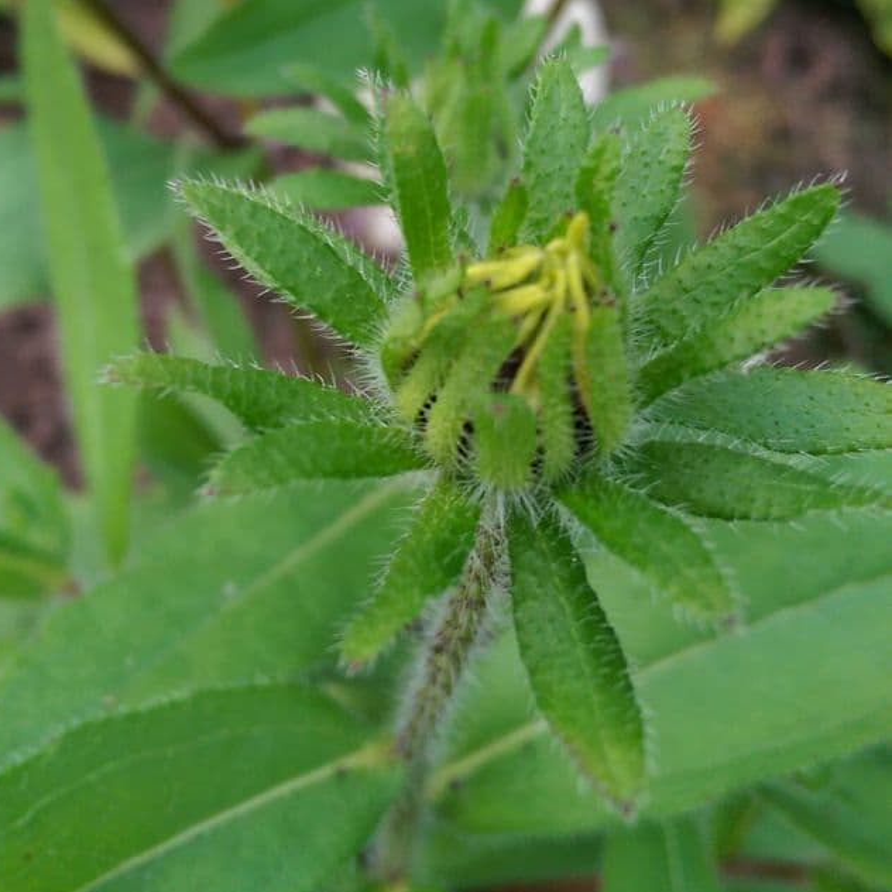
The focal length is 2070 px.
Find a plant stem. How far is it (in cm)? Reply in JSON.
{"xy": [434, 702], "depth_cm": 22.5}
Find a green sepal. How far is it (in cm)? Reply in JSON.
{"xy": [576, 661], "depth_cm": 18.8}
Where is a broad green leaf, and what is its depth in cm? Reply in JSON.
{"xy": [82, 256], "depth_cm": 29.4}
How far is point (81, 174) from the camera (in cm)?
29.2
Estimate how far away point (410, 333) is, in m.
0.19
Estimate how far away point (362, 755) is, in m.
0.24
